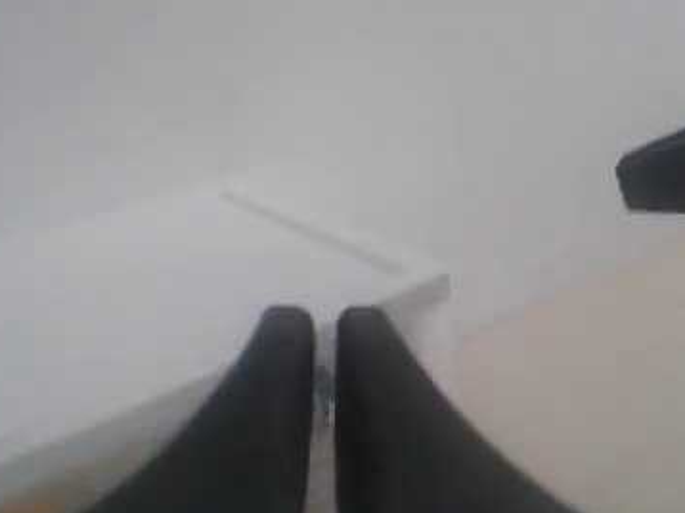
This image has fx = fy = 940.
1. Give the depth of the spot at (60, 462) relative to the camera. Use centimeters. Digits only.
43
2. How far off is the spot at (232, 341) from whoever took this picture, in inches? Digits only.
20
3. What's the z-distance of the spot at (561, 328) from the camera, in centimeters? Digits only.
97
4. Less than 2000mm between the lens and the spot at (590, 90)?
yes
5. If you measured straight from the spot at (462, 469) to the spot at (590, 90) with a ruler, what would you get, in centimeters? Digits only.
91
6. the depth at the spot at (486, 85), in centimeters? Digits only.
85
